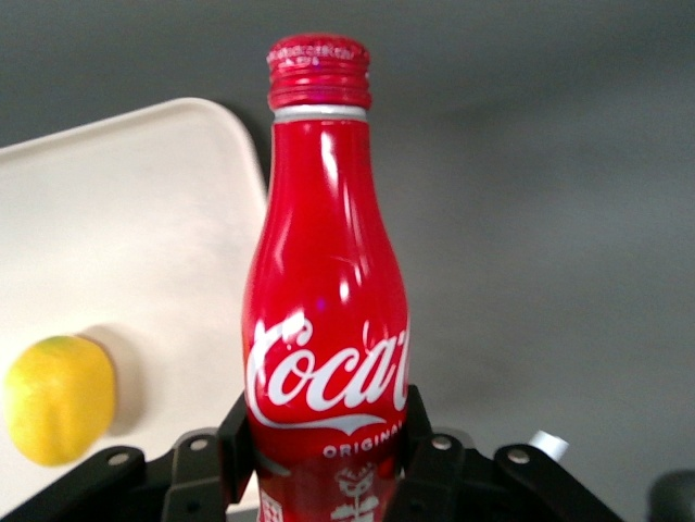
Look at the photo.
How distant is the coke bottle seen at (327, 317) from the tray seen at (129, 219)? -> 21.1 cm
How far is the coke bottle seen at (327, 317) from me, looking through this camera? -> 10.3 cm
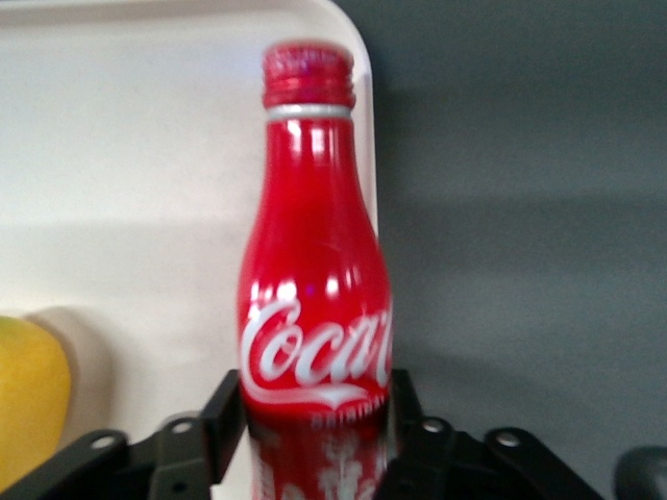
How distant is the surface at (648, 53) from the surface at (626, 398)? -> 14.3 cm
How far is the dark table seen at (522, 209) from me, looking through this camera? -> 16.5 cm
